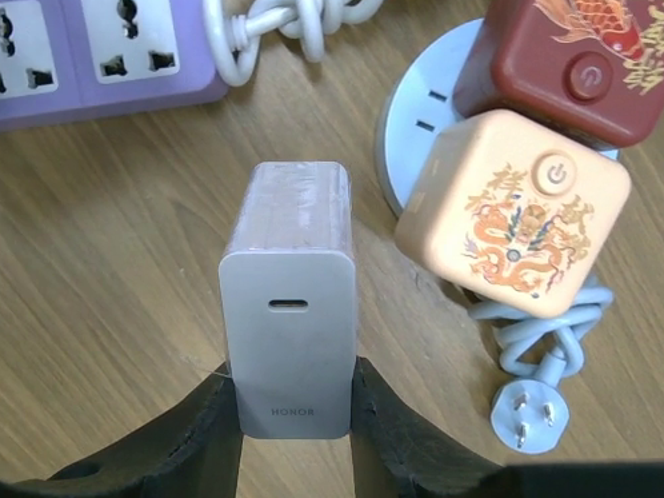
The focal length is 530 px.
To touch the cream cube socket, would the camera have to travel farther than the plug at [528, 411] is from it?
No.
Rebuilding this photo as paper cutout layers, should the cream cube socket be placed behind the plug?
No.
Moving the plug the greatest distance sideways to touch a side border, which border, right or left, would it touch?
Left.
